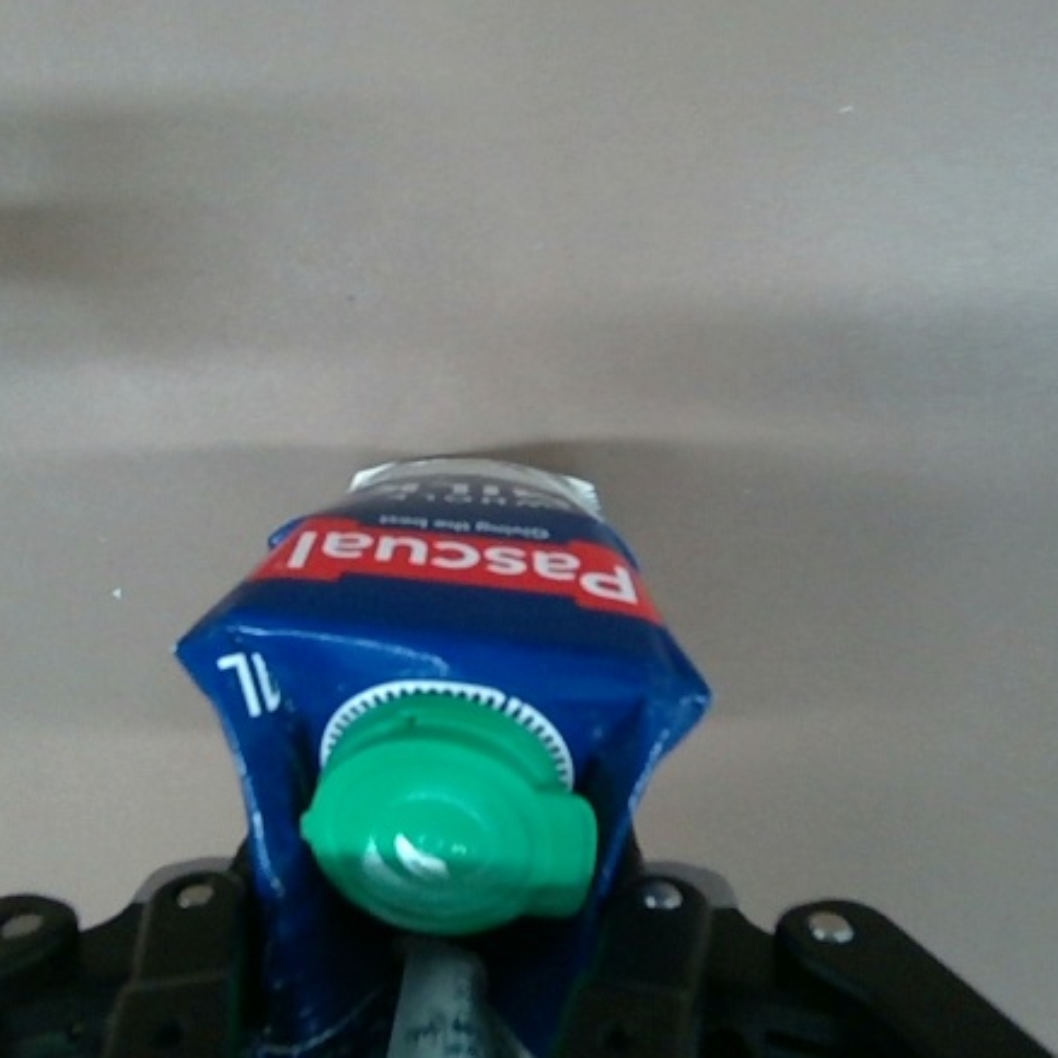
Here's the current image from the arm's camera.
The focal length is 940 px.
Looking at this photo, what's the depth of the round green cap @ (443,822)? -> 109 mm
Check whether the width of the round green cap @ (443,822) is under 80 mm. True or false? -> True
